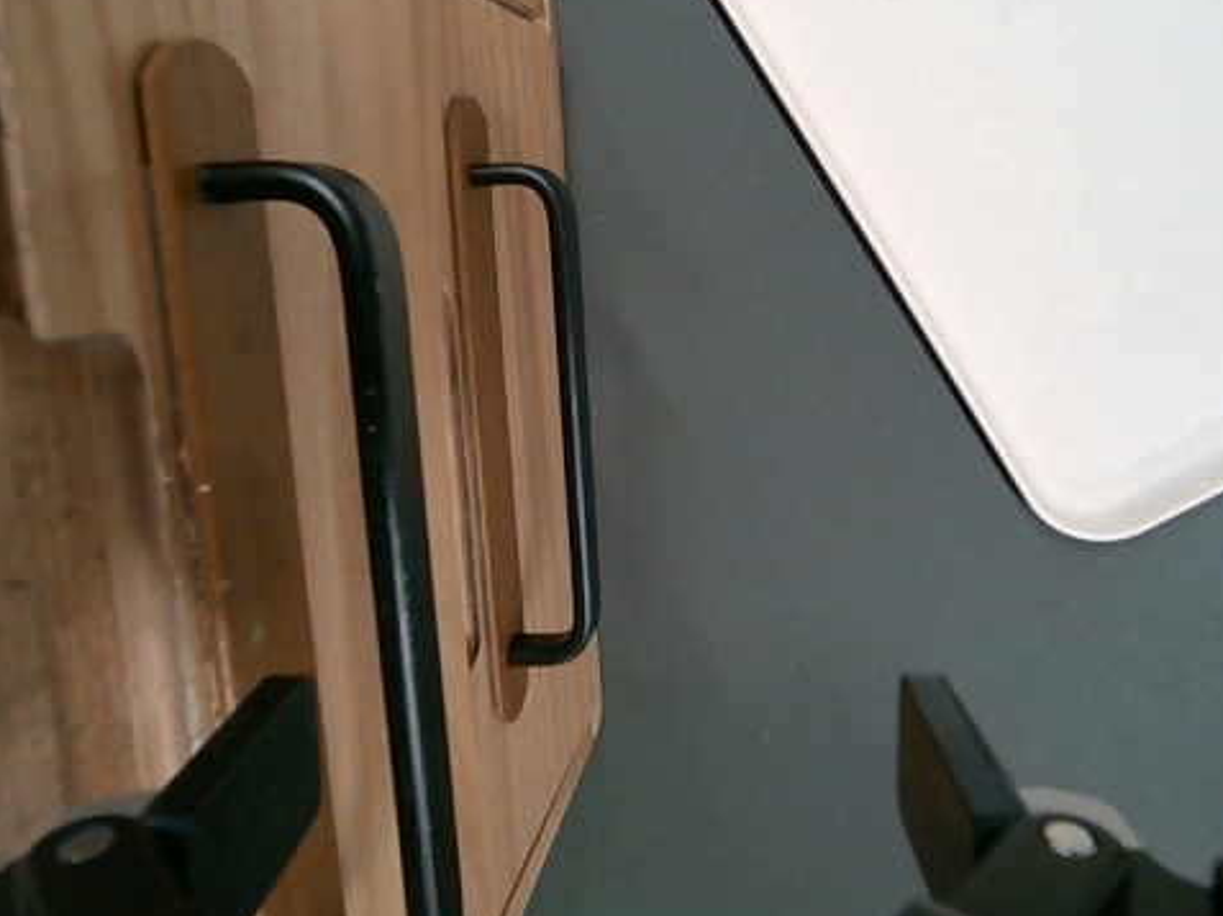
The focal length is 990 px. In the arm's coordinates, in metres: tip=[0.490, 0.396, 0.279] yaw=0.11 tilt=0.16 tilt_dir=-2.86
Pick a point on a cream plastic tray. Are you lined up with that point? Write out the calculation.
Cream plastic tray: pixel (1098, 8)
Going straight down, the gripper lands at: (746, 371)
Offset right in the picture ≈ 0.142 m
Offset up in the picture ≈ 0.148 m
Picture right, in the arm's axes = (cos(yaw), sin(yaw)) = (cos(0.11), sin(0.11)) = (0.994, 0.110)
Picture up, in the arm's axes = (-sin(yaw), cos(yaw)) = (-0.110, 0.994)
Move = offset right × picture right + offset up × picture up = 0.142 × (0.994, 0.110) + 0.148 × (-0.110, 0.994) = (0.125, 0.163) m
Goal = tip + move = (0.490, 0.396) + (0.125, 0.163) = (0.615, 0.559) m
Distance to move = √(0.125² + 0.163²) = 0.205 m
Lined up (within 0.02 m)? 0.205 ≥ 0.02, so no
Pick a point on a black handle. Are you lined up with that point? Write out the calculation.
Black handle: pixel (342, 201)
Going straight down, the gripper lands at: (746, 371)
Offset right in the picture ≈ -0.047 m
Offset up in the picture ≈ 0.078 m
Picture right, in the arm's axes = (cos(yaw), sin(yaw)) = (cos(0.11), sin(0.11)) = (0.994, 0.110)
Picture up, in the arm's axes = (-sin(yaw), cos(yaw)) = (-0.110, 0.994)
Move = offset right × picture right + offset up × picture up = -0.047 × (0.994, 0.110) + 0.078 × (-0.110, 0.994) = (-0.055, 0.072) m
Goal = tip + move = (0.490, 0.396) + (-0.055, 0.072) = (0.435, 0.468) m
Distance to move = √((-0.055)² + 0.072²) = 0.091 m
Lined up (within 0.02 m)? 0.091 ≥ 0.02, so no
